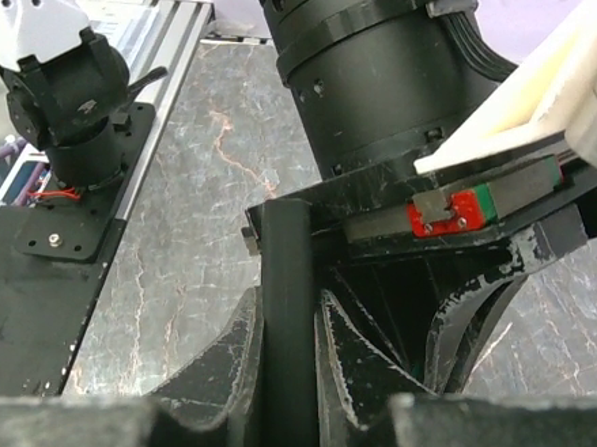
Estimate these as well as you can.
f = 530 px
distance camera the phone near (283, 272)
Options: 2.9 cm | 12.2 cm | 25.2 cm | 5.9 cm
12.2 cm
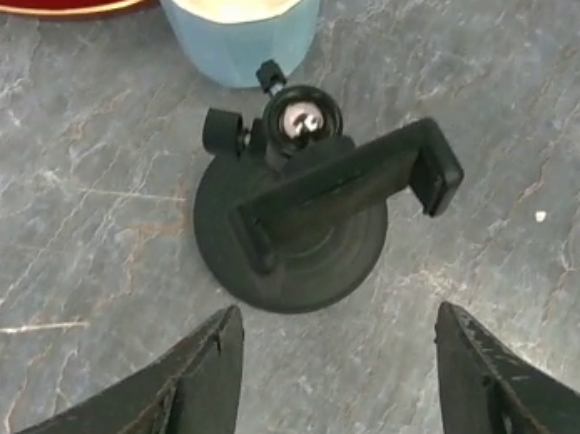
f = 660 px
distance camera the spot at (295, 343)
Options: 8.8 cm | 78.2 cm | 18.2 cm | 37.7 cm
37.7 cm
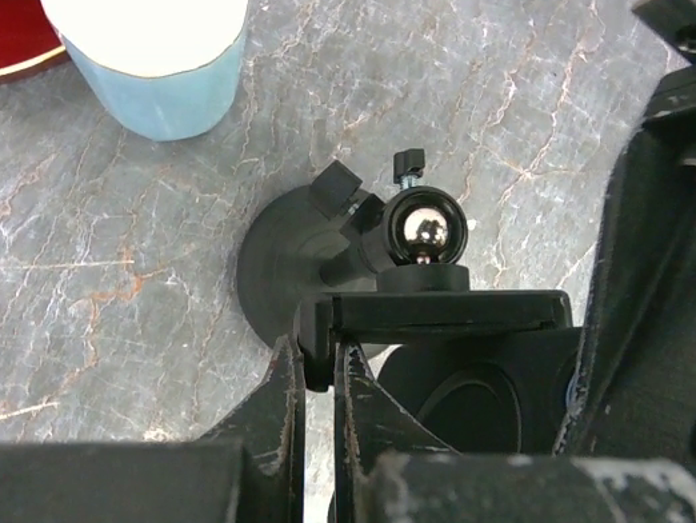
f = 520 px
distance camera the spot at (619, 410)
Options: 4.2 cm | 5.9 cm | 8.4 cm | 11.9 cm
8.4 cm
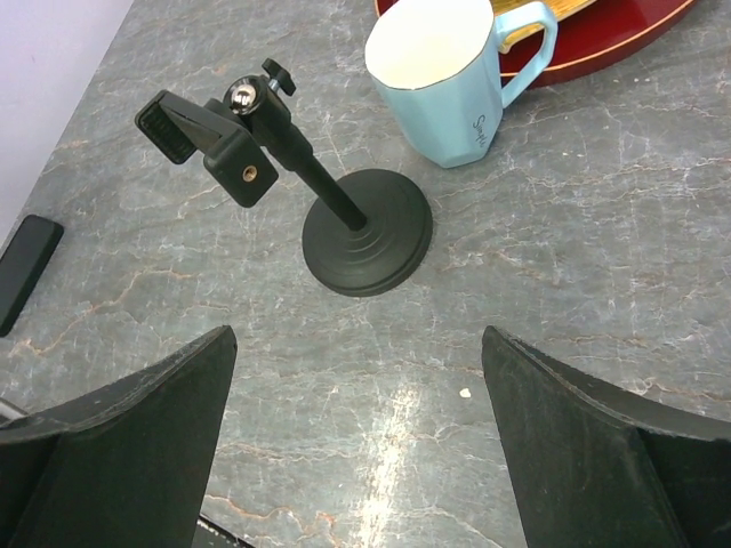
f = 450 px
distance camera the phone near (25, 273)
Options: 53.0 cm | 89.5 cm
53.0 cm
